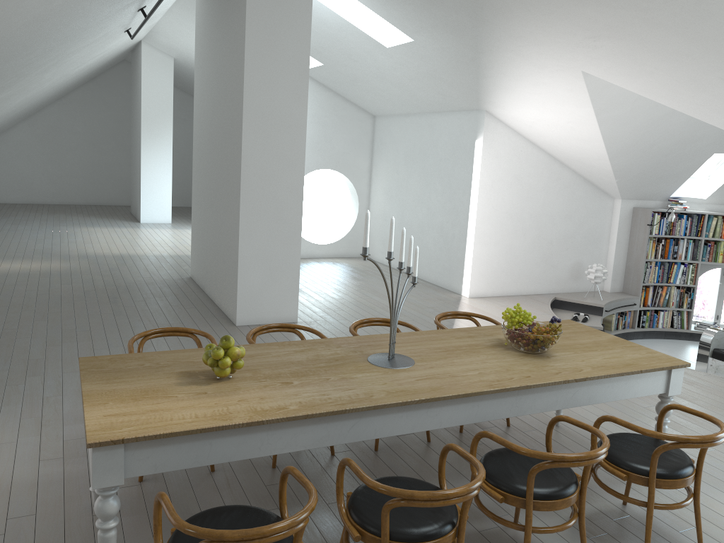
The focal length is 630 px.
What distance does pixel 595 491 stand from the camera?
3.78m

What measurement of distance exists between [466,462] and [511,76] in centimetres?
460

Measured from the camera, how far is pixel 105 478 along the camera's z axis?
2.41 meters

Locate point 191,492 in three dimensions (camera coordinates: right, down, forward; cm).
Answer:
(-95, 134, 350)

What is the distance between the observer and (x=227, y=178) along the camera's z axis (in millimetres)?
7079

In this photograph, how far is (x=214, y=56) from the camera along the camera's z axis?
7580mm

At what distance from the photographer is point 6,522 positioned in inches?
123

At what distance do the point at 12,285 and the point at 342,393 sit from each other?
665 cm

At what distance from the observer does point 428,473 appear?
3.88 m

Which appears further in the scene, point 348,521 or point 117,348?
point 117,348

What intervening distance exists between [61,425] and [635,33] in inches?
207

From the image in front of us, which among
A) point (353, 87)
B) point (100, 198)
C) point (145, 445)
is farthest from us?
point (100, 198)

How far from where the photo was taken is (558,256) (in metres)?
9.50

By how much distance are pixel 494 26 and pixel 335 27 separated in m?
2.61

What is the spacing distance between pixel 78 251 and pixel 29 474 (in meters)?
7.72

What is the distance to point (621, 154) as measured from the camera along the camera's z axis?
26.8 ft

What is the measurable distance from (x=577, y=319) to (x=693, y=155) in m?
2.77

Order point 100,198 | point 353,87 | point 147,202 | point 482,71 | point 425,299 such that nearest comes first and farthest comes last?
1. point 482,71
2. point 425,299
3. point 353,87
4. point 147,202
5. point 100,198

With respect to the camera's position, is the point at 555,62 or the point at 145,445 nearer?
the point at 145,445

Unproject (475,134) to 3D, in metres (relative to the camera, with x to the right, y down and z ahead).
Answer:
(1.58, -1.64, 8.72)

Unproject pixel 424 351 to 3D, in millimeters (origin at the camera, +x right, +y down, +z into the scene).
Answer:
(368, 583, 3686)

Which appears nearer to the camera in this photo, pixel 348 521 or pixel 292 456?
pixel 348 521

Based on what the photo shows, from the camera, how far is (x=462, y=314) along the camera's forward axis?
500 cm
